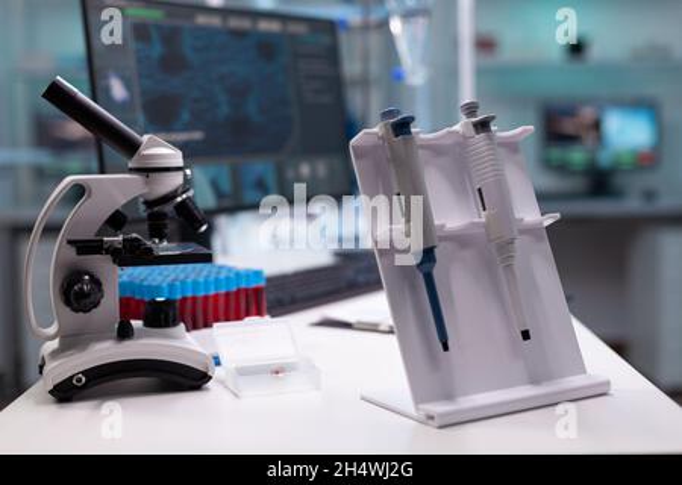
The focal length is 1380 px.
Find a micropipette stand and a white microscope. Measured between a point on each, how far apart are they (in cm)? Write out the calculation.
Micropipette stand: pixel (475, 294), depth ≈ 133.2 cm
White microscope: pixel (102, 256), depth ≈ 137.4 cm
Offset in the image plane ≈ 36.8 cm
Depth offset = 137.4 - 133.2 = 4.2 cm
Distance = √(offset in the image plane² + depth offset²) = √(36.8² + 4.2²) = 37.0 cm
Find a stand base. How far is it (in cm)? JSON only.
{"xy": [488, 399], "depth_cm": 127.9}
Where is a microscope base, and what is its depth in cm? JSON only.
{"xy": [123, 361], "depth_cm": 134.1}
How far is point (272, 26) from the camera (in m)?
1.876
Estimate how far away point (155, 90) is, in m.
1.671
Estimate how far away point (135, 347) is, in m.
1.344
